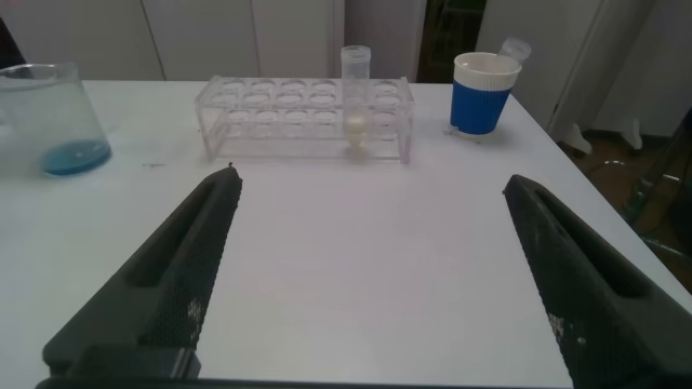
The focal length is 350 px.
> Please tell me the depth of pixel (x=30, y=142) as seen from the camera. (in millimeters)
361 millimeters
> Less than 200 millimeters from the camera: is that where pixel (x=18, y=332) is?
nope
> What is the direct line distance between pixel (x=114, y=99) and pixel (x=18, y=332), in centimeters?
41.4 centimeters
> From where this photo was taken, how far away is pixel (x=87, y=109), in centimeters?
37.7 centimeters
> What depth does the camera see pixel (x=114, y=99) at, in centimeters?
55.1 centimeters
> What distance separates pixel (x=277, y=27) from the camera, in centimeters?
117.5 centimeters
